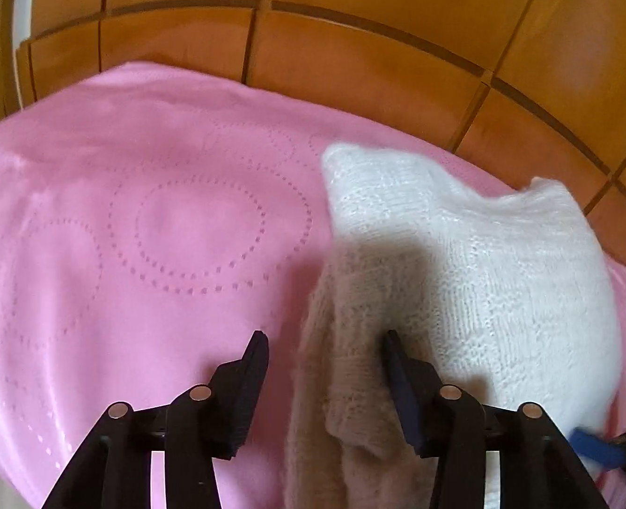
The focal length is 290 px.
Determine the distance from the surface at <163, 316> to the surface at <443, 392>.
6.4in.
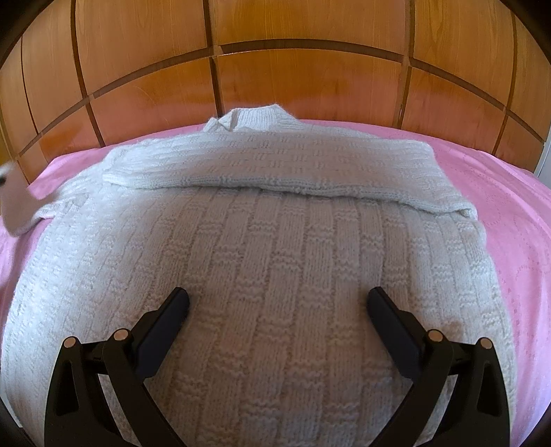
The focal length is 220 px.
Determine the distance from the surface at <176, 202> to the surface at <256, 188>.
2.7in.
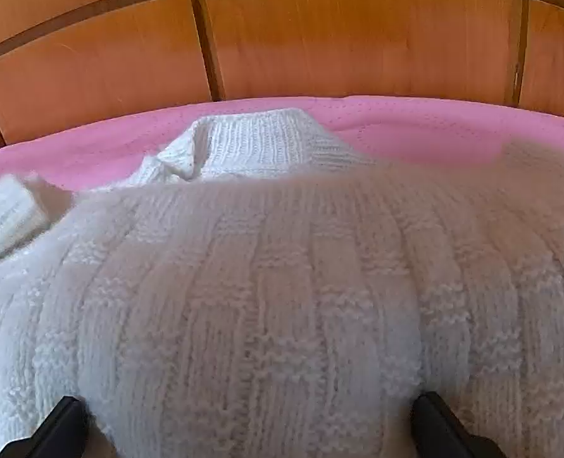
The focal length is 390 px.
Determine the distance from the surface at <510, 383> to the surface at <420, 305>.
1.6in.
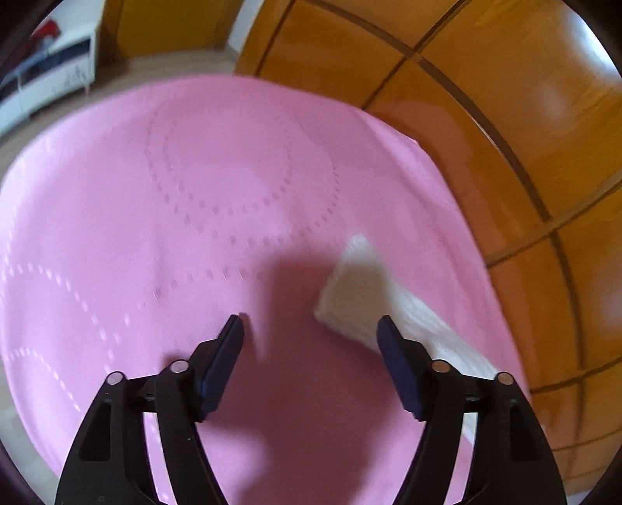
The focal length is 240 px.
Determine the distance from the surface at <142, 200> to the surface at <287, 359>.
5.6in.
